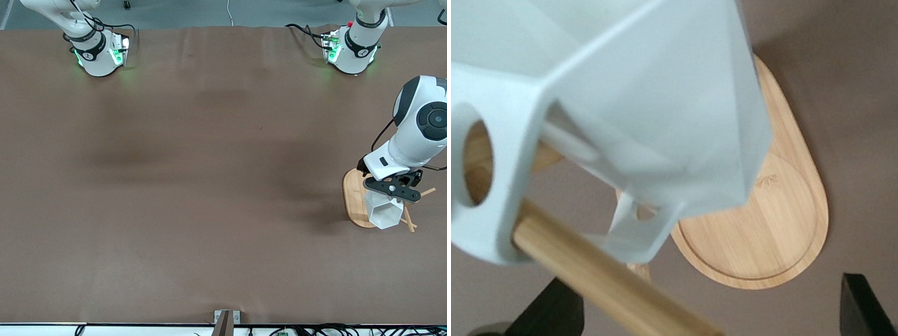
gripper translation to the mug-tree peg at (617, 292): Left: 1.3 centimeters, then up: 3.8 centimeters, then back: 7.6 centimeters.
